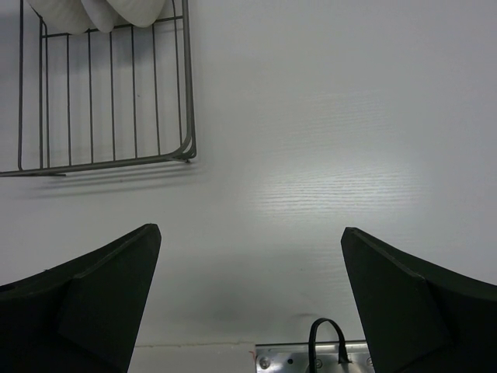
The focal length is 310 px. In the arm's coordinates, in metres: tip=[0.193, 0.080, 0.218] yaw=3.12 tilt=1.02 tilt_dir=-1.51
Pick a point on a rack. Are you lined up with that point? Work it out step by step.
Rack: at (189, 116)
Going straight down, the gripper lands at: (275, 236)
Error right in the image ~ -0.099 m
Error up in the image ~ 0.145 m
Image right, in the arm's axes = (cos(yaw), sin(yaw)) = (cos(3.12), sin(3.12)) = (-1.000, 0.022)
Image up, in the arm's axes = (-sin(yaw), cos(yaw)) = (-0.022, -1.000)
Move = error right * image right + error up * image up = -0.099 * (-1.000, 0.022) + 0.145 * (-0.022, -1.000) = (0.096, -0.147) m
Goal = tip + move = (0.193, 0.080) + (0.096, -0.147) = (0.289, -0.067) m
Distance to move = sqrt(0.096**2 + (-0.147)**2) = 0.176 m
Lined up (within 0.02 m)? 0.176 >= 0.02, so no
